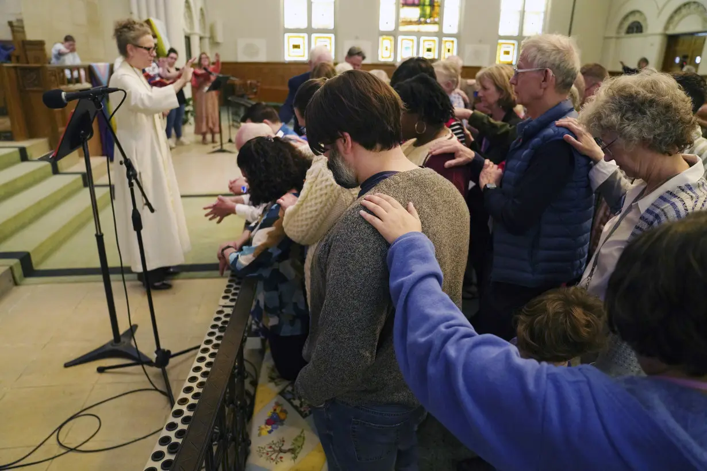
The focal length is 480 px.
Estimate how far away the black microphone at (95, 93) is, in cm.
206.8
